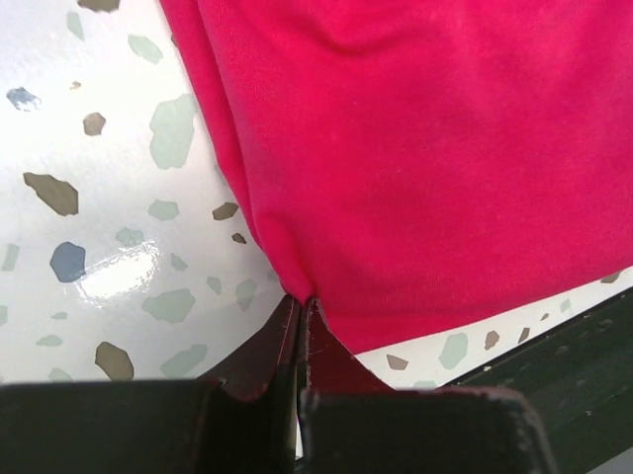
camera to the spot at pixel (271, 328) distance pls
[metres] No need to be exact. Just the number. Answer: 0.11
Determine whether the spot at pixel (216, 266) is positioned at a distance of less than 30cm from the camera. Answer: yes
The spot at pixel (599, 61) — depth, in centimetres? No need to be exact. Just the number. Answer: 17
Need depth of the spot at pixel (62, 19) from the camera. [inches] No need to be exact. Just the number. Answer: 5
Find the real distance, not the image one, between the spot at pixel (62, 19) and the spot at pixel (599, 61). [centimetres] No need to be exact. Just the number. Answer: 21
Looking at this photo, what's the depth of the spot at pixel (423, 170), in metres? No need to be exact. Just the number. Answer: 0.16
